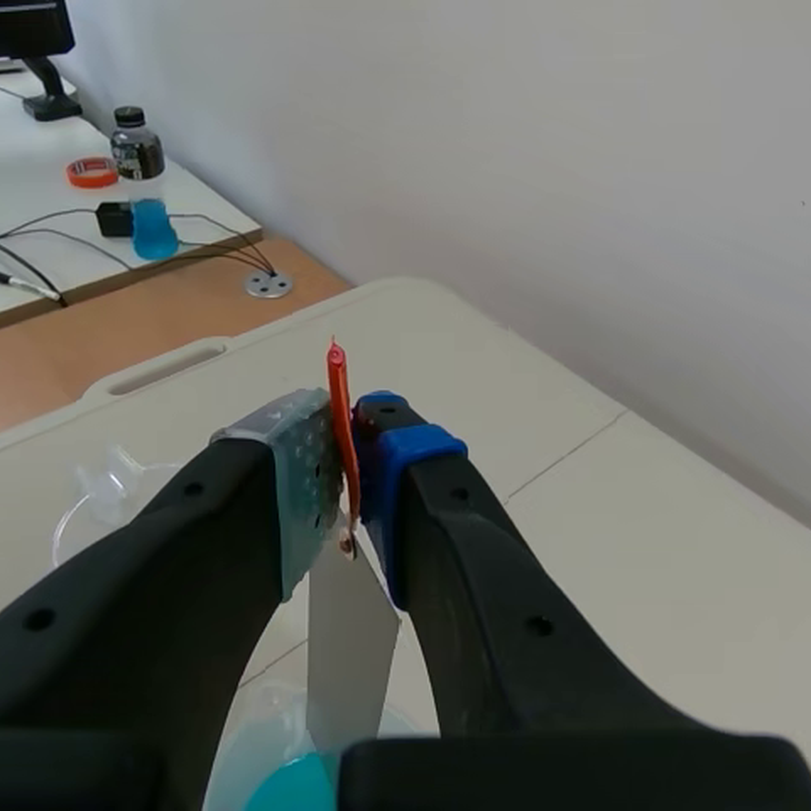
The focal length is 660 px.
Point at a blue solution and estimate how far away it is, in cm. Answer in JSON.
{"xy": [154, 235], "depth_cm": 103.7}
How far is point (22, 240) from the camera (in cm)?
104.6
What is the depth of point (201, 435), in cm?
49.4
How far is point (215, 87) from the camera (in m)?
1.090
